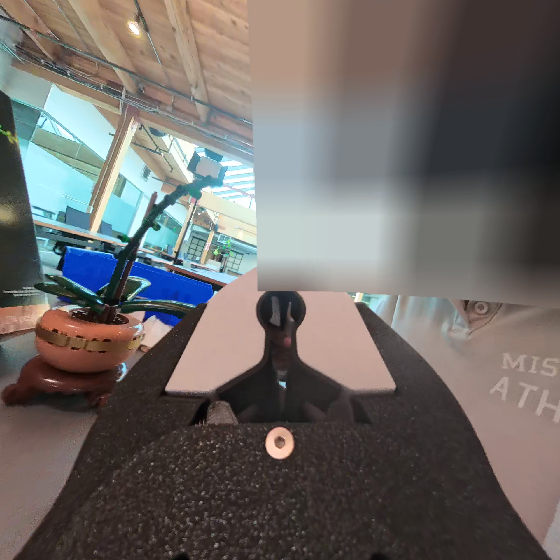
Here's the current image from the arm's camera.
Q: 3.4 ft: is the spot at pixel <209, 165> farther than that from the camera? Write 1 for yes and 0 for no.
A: 1
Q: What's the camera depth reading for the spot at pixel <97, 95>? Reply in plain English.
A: Somewhere near 12.9 ft.
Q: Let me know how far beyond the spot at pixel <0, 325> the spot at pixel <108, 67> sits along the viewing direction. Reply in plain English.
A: Roughly 12.0 ft farther from the camera.
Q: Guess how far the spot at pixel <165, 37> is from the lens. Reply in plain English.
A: Its depth is about 10.0 ft.
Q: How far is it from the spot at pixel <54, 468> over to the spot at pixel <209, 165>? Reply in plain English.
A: Estimated: 8.0 ft.
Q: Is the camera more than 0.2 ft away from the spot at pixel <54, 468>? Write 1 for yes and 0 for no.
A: 1
